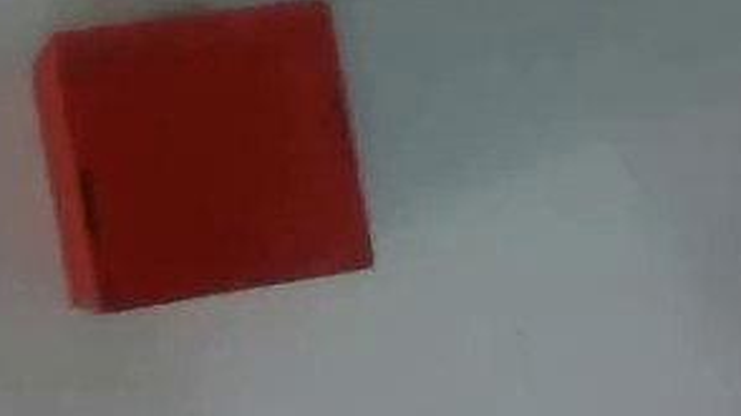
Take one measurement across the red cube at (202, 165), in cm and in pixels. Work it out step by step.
True size ≈ 4.7 cm
Edges: (178, 18), (224, 291)
Apparent size = √((224 − 178)² + (291 − 18)²) = 277 px
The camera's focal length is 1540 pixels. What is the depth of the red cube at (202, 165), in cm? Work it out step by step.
Distance from the camera = focal length × true size ÷ apparent size = 1540 × 4.7 ÷ 277 = 26.1 cm
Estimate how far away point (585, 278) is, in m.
0.32
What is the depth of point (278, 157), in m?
0.26
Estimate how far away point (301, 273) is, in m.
0.26
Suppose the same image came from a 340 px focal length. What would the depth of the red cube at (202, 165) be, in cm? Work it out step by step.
Distance from the camera = focal length × true size ÷ apparent size = 340 × 4.7 ÷ 277 = 5.8 cm
